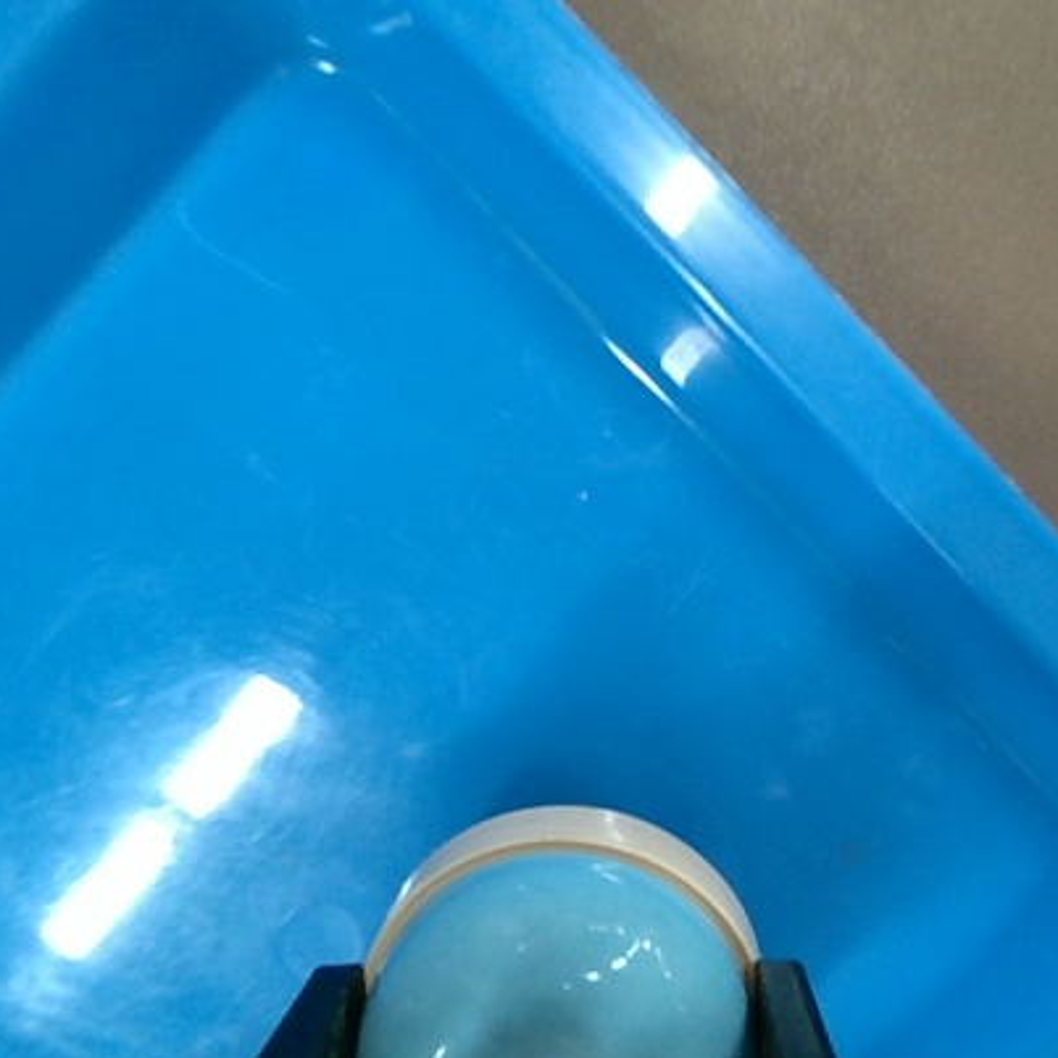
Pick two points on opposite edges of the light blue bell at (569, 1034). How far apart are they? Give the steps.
Physical span: about 5.4 cm
Opposite edges: (361, 1034), (754, 1034)
Span in the image = 754 - 361 = 393 px
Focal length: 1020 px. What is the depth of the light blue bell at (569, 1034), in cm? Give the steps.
Distance from the camera = focal length * physical span / span in the image = 1020 * 5.4 / 393 = 14.0 cm
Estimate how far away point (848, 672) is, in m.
0.177
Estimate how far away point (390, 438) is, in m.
0.173
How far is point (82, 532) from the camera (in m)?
0.175
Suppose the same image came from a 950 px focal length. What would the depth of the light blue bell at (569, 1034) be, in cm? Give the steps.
Distance from the camera = focal length * physical span / span in the image = 950 * 5.4 / 393 = 13.1 cm
